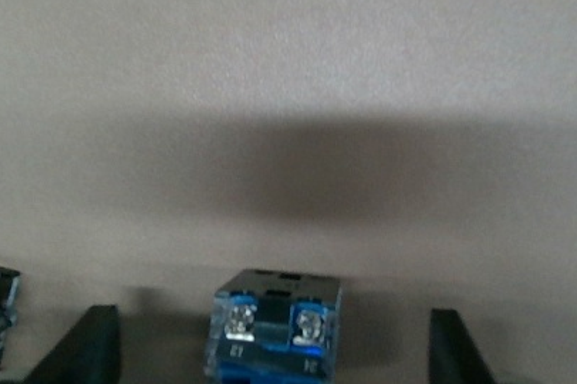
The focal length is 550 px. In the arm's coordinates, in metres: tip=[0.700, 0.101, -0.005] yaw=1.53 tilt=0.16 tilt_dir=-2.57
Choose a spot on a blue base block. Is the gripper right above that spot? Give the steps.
Blue base block: pixel (274, 350)
Spot straight below the gripper: (280, 324)
Error right in the image ~ 0.004 m
Error up in the image ~ 0.005 m (as if seen from straight overhead; perspective puts the point's pixel below the landing spot)
Image right, in the arm's axes = (cos(yaw), sin(yaw)) = (cos(1.53), sin(1.53)) = (0.041, 0.999)
Image up, in the arm's axes = (-sin(yaw), cos(yaw)) = (-0.999, 0.041)
Move = error right * image right + error up * image up = 0.004 * (0.041, 0.999) + 0.005 * (-0.999, 0.041) = (-0.005, 0.004) m
Goal = tip + move = (0.700, 0.101) + (-0.005, 0.004) = (0.695, 0.105) m
Length of the move = sqrt((-0.005)**2 + 0.004**2) = 0.006 m
Lined up (within 0.02 m)? 0.006 < 0.02, so yes
